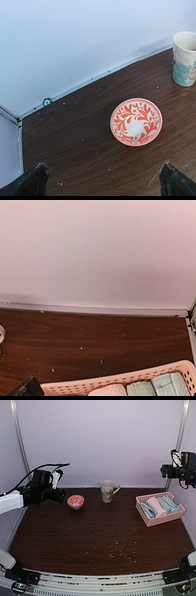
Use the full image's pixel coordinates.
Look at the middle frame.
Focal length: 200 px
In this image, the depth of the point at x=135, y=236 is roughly 0.384 m.
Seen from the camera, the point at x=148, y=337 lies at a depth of 0.478 m.
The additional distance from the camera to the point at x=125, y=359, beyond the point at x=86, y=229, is 0.061 m.
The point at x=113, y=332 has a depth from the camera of 0.493 m.
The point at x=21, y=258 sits 0.454 m from the camera.
